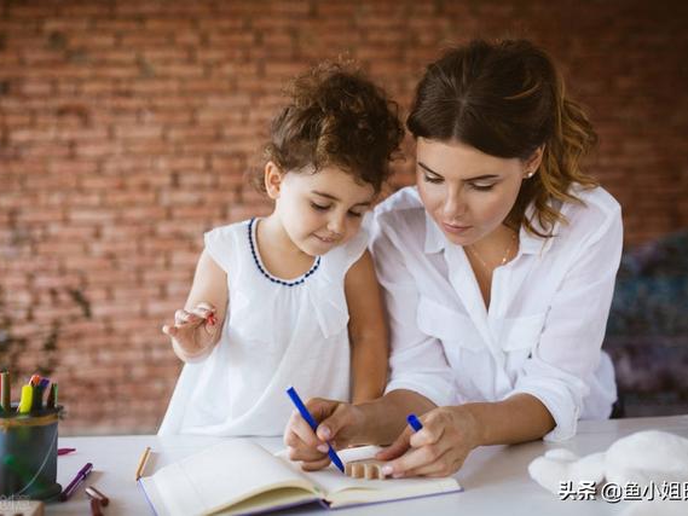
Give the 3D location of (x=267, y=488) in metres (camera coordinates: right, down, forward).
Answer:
(-0.10, 0.29, 0.87)

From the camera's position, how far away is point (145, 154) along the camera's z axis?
4304 millimetres

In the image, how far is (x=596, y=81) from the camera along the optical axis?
178 inches

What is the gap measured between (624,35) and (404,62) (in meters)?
1.45

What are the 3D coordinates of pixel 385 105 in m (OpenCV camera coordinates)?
(0.09, -0.34, 1.57)

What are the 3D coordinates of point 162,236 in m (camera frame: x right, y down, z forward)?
(-1.12, -0.13, 4.32)

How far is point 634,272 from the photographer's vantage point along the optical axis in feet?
14.4

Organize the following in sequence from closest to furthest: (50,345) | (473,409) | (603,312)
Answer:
(473,409)
(603,312)
(50,345)

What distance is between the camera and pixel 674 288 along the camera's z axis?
166 inches

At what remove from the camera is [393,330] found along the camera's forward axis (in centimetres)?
157

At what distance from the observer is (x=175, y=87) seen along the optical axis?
4.31m

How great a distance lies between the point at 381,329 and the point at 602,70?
3.62m

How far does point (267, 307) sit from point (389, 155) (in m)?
0.43

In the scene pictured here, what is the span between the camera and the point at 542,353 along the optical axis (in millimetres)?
1421

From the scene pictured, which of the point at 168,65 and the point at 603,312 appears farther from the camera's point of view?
the point at 168,65

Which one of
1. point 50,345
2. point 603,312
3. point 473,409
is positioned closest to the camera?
point 473,409

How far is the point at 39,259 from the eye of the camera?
4261 millimetres

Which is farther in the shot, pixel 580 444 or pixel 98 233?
pixel 98 233

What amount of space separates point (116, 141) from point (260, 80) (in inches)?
37.7

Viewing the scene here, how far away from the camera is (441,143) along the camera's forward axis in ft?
4.32

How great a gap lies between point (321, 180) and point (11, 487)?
77 centimetres

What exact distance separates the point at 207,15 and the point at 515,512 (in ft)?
13.1

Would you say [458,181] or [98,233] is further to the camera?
[98,233]
